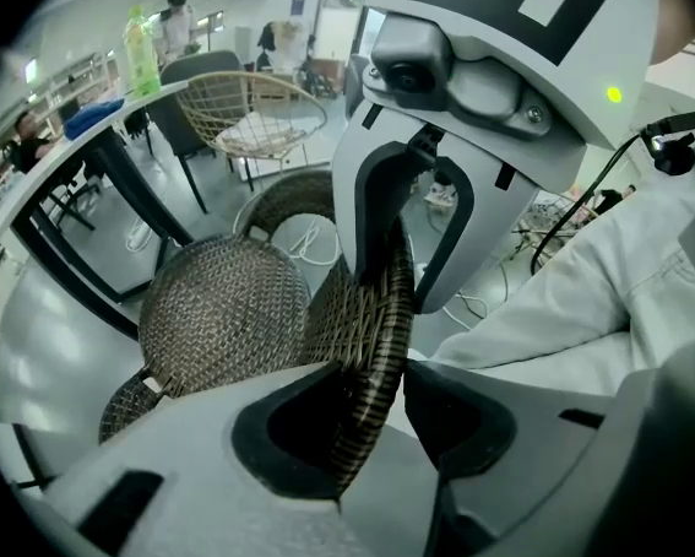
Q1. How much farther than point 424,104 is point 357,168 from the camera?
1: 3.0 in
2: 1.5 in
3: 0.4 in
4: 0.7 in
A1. 2

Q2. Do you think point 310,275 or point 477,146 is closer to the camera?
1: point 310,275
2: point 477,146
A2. 2

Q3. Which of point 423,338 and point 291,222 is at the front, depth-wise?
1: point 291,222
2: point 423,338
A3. 2

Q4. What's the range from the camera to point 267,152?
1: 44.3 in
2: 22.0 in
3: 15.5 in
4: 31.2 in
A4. 2

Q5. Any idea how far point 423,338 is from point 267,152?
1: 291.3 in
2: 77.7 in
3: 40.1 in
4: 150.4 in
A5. 3

